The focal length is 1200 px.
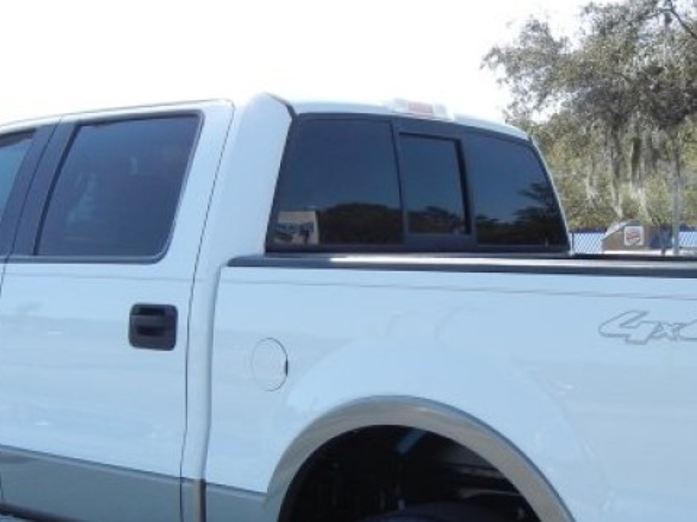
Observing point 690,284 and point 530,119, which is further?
point 530,119

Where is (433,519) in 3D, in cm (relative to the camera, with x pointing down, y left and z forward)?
(70, -23, 319)

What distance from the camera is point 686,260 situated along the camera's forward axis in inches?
130

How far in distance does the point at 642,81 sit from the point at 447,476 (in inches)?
547

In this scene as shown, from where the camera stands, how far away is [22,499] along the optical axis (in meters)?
4.37

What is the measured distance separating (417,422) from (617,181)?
1554cm

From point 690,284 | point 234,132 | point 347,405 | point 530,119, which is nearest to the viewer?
point 690,284

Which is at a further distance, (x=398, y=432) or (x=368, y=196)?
(x=368, y=196)

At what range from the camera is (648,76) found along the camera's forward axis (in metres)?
16.6

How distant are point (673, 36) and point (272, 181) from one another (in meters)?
13.6

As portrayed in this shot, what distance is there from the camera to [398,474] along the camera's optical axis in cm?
377

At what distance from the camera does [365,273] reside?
11.0 feet

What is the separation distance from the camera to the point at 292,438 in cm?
347

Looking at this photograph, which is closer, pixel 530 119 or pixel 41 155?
pixel 41 155

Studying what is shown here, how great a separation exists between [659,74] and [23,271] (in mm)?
13652

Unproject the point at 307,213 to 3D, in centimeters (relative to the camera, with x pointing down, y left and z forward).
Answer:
(-16, 14, 415)

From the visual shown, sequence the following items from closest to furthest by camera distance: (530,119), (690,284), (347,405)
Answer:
(690,284), (347,405), (530,119)

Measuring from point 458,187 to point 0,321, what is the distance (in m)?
1.83

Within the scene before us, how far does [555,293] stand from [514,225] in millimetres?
2225

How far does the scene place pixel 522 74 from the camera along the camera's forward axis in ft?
58.8

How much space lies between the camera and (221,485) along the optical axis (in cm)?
369

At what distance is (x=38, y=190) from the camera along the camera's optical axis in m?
4.54

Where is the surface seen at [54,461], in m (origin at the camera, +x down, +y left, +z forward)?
(0.70, 1.02, 4.20)
